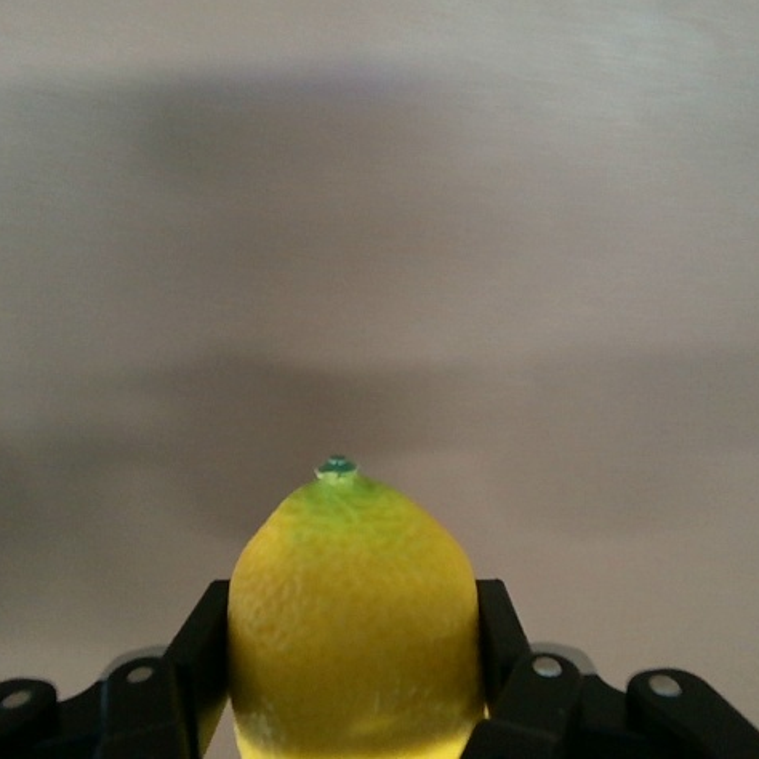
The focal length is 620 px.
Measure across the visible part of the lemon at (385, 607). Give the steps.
Physical span ~ 5.4 cm
Edge pixels: (229, 607), (476, 607)
Span in pixels = 476 - 229 = 247 px
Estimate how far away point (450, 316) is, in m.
0.23
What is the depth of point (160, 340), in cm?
24.2
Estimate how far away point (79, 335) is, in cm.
24.2
